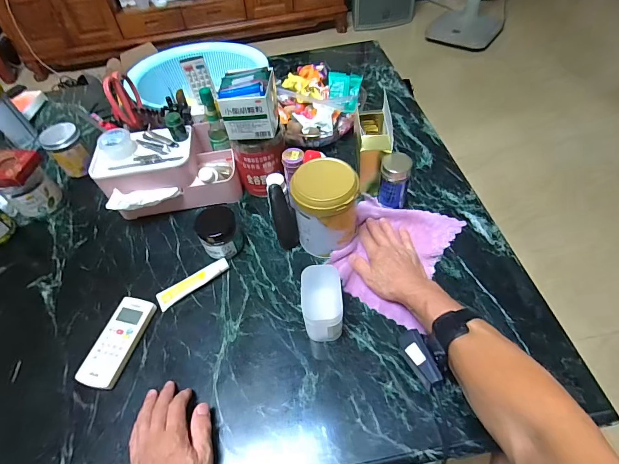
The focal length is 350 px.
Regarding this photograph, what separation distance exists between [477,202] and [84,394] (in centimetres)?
70.8

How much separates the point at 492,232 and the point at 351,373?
35.1cm

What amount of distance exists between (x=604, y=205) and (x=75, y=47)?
2670 mm

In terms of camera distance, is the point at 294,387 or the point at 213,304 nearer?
the point at 294,387

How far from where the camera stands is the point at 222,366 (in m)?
0.505

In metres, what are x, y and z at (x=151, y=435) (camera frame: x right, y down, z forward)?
(-0.187, 0.242, 0.415)

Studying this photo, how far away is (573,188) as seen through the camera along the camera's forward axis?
1.202 m

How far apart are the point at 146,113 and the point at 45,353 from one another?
1.477ft

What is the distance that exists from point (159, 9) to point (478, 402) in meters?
2.439

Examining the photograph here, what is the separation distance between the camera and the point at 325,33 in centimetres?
227.1

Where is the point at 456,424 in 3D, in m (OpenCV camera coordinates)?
(0.185, 0.242, 0.440)

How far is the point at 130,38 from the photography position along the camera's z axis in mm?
2075

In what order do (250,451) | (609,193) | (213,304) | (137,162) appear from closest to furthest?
1. (250,451)
2. (213,304)
3. (137,162)
4. (609,193)

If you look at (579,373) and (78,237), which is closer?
(579,373)

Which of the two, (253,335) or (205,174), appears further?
(205,174)

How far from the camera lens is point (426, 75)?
2.228 m

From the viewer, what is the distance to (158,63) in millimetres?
834

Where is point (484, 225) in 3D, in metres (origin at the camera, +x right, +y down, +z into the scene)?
(0.309, -0.011, 0.619)

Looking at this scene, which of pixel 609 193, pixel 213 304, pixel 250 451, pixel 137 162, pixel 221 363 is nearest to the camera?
pixel 250 451

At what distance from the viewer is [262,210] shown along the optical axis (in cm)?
67.7

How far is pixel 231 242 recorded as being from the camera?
1.955 feet

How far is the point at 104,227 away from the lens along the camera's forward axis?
68.4 cm

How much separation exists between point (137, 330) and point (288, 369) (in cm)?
24.1
